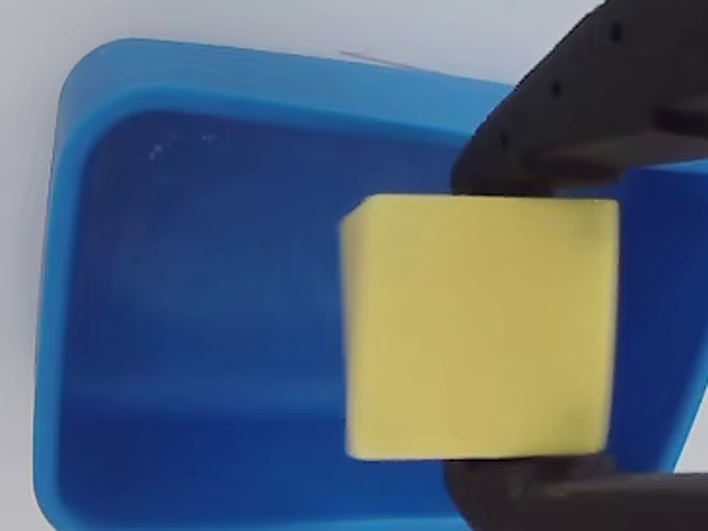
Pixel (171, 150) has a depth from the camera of 26.0 centimetres.
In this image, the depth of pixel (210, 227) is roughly 27.1 centimetres.
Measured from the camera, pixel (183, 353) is 28.3 centimetres away.
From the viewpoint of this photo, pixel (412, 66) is 27.7 centimetres away.
